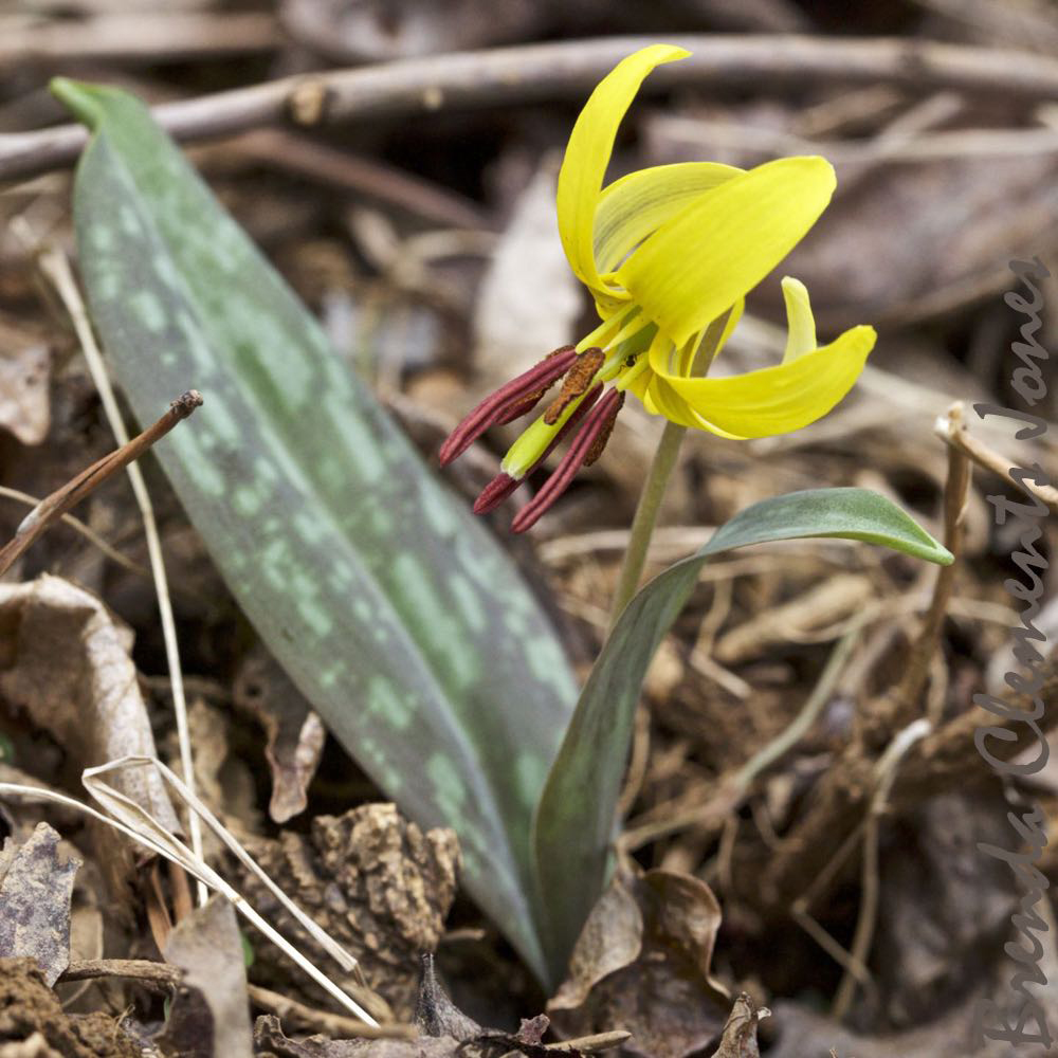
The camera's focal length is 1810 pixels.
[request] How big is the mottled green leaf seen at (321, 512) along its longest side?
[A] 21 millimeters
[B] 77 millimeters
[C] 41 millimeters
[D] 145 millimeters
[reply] [D]
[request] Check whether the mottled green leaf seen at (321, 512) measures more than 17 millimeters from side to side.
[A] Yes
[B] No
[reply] [A]
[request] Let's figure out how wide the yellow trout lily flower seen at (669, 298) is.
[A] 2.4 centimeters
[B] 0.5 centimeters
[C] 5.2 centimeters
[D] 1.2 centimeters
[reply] [C]
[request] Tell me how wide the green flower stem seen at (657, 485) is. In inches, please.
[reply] 0.1 inches
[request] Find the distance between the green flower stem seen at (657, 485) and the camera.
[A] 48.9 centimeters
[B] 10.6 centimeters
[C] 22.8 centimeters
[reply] [C]
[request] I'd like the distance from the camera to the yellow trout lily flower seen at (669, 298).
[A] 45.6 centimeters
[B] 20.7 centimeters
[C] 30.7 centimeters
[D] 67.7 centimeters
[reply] [B]
